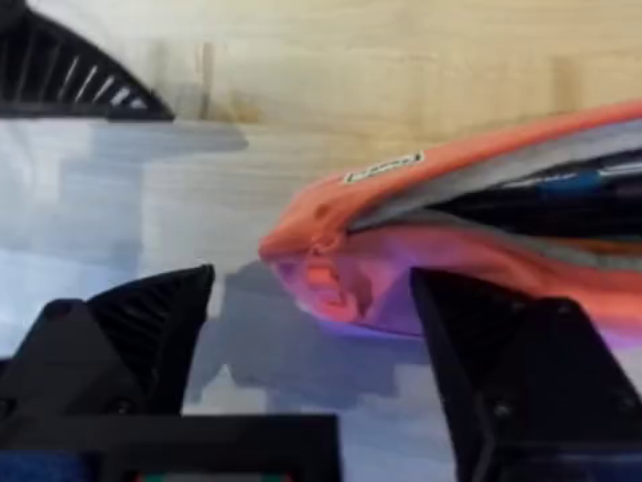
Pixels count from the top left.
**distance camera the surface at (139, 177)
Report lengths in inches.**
11.3

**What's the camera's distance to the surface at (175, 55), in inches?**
11.2

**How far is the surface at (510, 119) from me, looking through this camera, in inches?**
9.8

